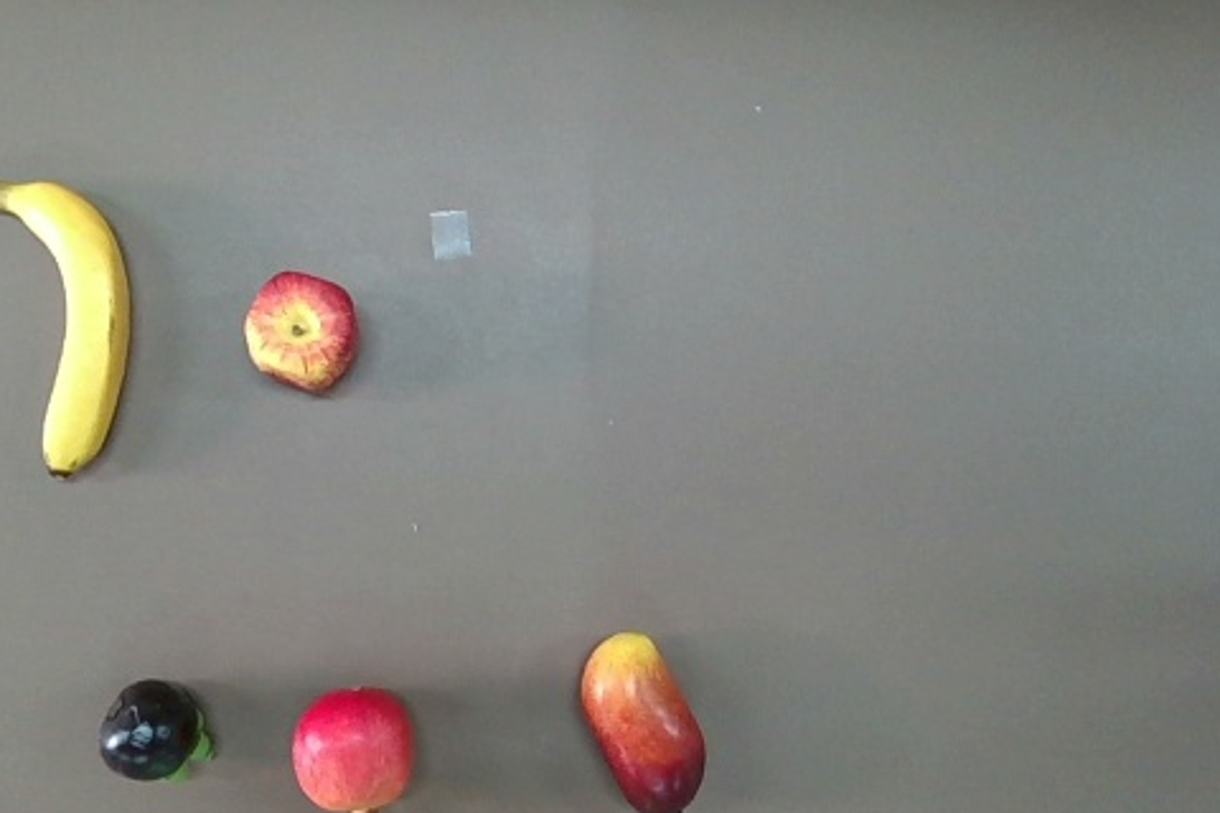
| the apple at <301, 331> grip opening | 0.066 m |
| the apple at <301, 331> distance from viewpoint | 0.586 m |
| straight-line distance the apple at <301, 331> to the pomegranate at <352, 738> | 0.248 m |
